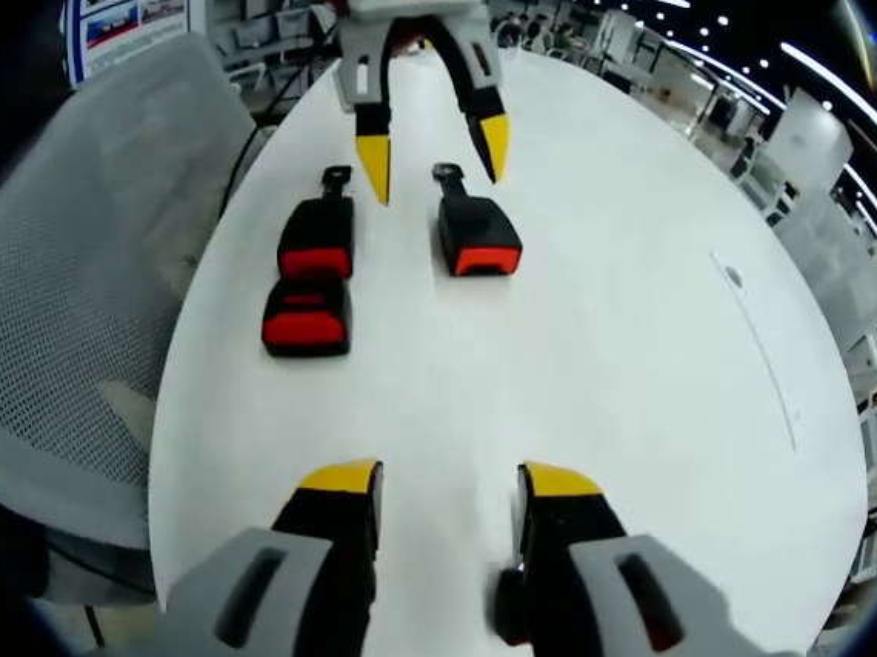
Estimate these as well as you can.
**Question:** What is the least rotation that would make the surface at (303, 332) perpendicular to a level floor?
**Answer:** 40 deg

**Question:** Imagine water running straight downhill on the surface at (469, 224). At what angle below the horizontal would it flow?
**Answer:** 5 deg

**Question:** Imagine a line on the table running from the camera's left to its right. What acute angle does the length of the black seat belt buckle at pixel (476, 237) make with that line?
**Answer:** 80 deg

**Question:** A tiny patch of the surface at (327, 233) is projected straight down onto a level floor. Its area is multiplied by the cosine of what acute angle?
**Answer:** 6 deg

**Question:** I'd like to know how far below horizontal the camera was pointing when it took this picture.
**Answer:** 57 deg

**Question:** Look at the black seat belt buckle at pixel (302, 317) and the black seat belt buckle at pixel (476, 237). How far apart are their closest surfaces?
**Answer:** 6.9 cm

